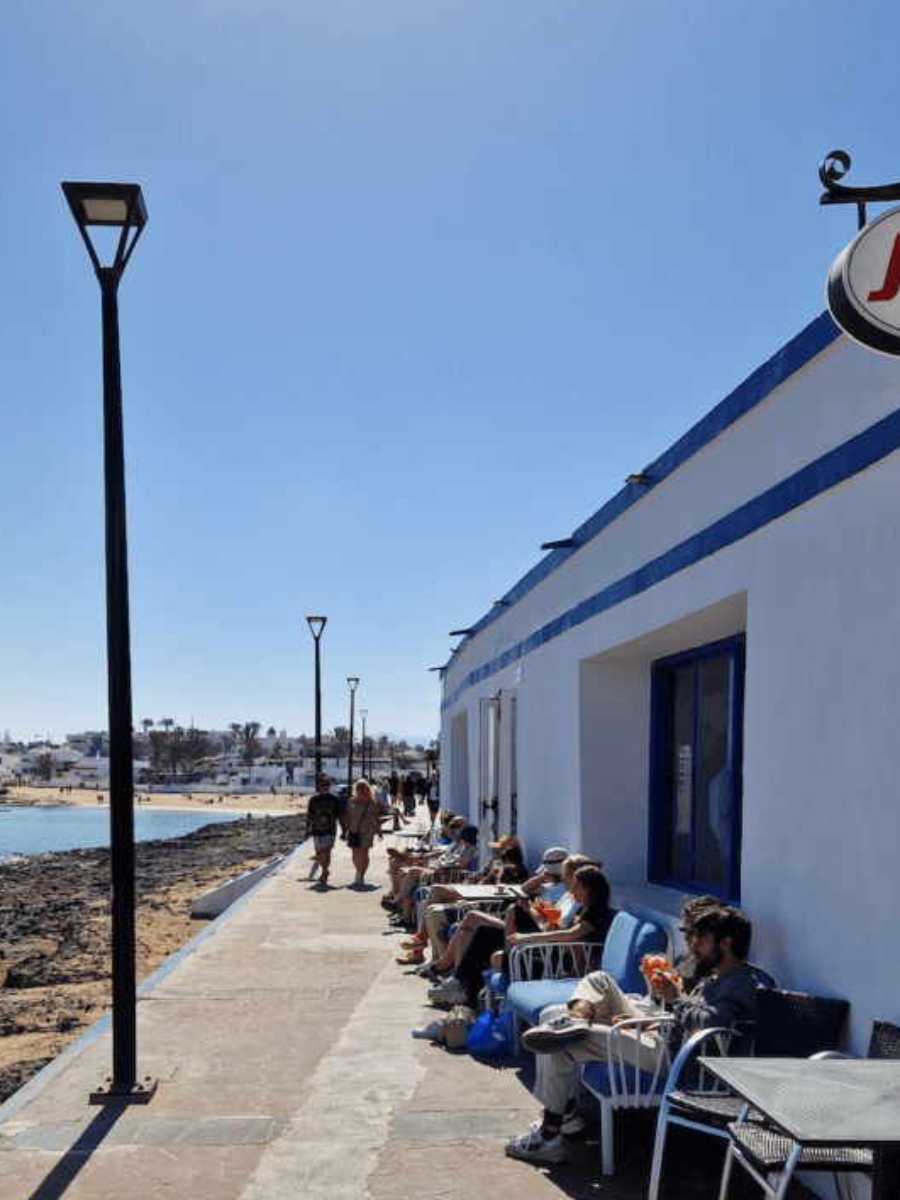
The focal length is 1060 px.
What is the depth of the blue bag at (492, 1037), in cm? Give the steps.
Edges: (488, 1009), (487, 1059)
Actual span ≈ 29.2 cm
Span in pixels = √((488 - 487)² + (1059 - 1009)²) = 50 px
Depth = focal length · actual span / span in pixels = 1060 · 29.2 / 50 = 619.0 cm
